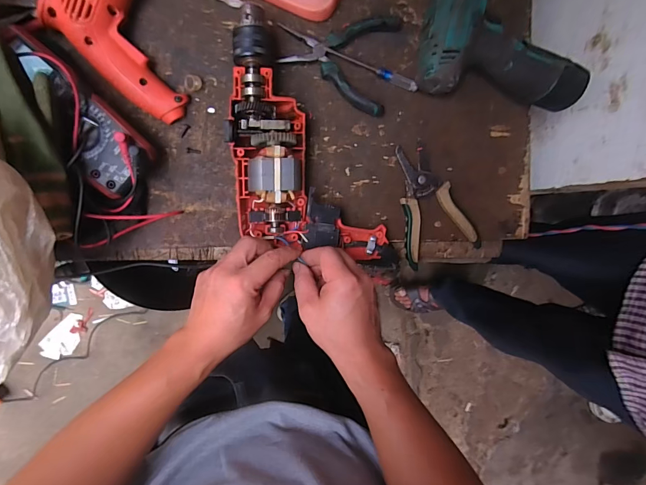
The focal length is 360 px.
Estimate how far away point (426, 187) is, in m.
0.452
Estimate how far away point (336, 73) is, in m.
0.423
